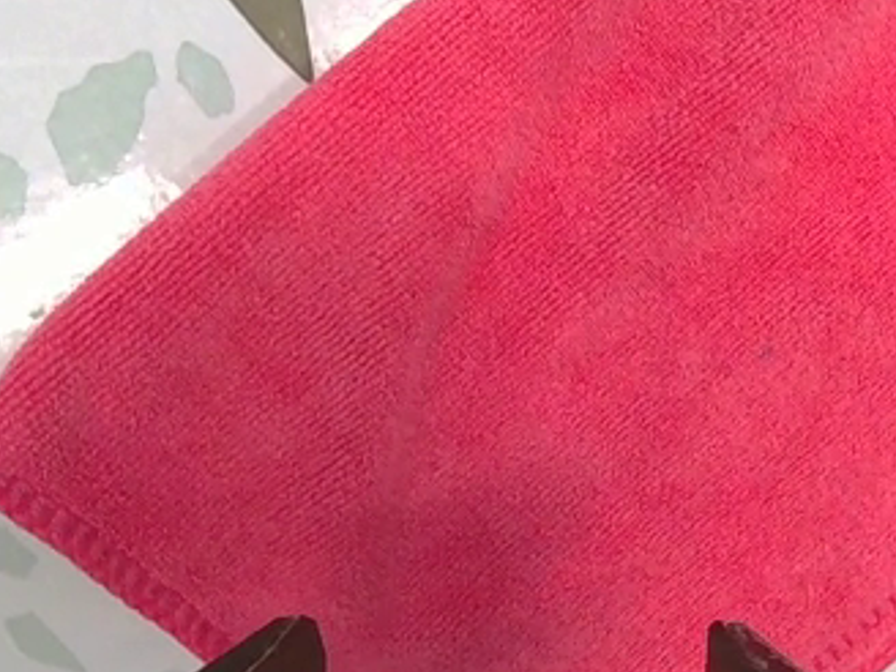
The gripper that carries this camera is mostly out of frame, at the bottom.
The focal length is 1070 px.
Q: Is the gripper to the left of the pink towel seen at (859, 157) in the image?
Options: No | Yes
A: Yes
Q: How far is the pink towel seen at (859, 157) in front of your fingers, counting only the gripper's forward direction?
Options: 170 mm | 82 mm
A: 82 mm
